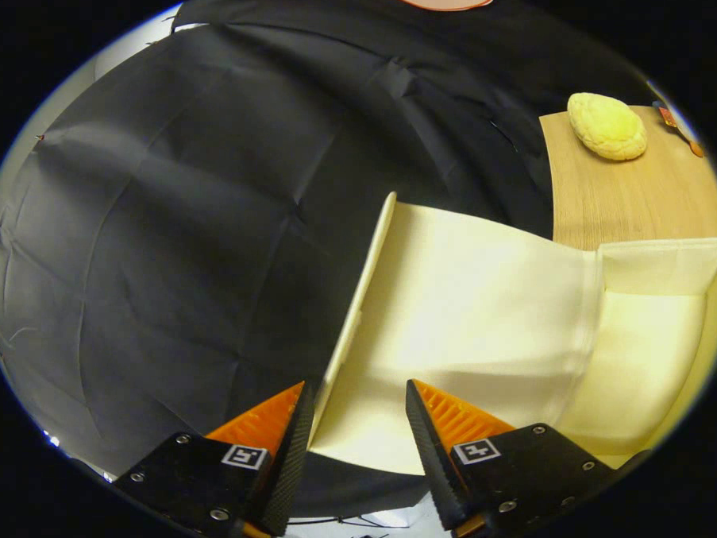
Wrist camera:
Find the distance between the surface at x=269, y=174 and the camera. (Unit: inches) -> 19.1 in
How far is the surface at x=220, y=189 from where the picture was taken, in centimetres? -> 44.7 cm
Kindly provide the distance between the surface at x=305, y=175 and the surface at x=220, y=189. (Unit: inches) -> 7.1 in
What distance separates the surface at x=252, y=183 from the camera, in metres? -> 0.473 m
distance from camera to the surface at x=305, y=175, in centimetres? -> 51.5 cm
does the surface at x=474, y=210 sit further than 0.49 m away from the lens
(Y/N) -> Y
